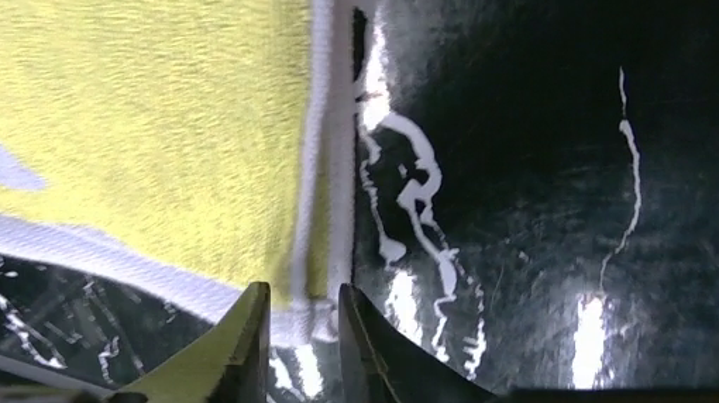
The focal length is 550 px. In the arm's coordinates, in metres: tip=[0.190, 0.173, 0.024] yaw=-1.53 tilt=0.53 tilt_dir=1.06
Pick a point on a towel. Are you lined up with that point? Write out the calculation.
Towel: at (102, 68)
Where the gripper would land: (313, 284)
Gap right in the image ≈ -0.061 m
Gap up in the image ≈ 0.054 m
Image right, in the arm's axes = (cos(yaw), sin(yaw)) = (cos(-1.53), sin(-1.53)) = (0.041, -0.999)
Image up, in the arm's axes = (-sin(yaw), cos(yaw)) = (0.999, 0.041)
Move = gap right × image right + gap up × image up = -0.061 × (0.041, -0.999) + 0.054 × (0.999, 0.041) = (0.051, 0.063) m
New position = tip + move = (0.190, 0.173) + (0.051, 0.063) = (0.241, 0.236) m
Distance to move = √(0.051² + 0.063²) = 0.081 m
Lined up (within 0.02 m)? 0.081 ≥ 0.02, so no
